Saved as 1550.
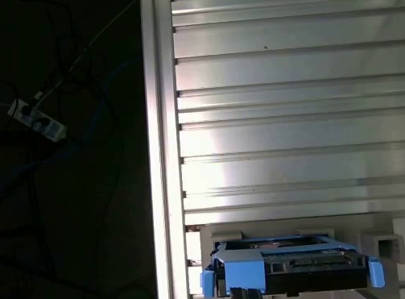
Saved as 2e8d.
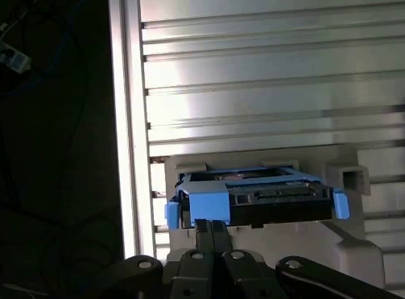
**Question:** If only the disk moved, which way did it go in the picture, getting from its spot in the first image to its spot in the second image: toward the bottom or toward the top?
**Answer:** toward the top

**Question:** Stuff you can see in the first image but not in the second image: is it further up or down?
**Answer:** up

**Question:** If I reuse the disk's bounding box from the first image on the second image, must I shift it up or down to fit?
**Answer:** up

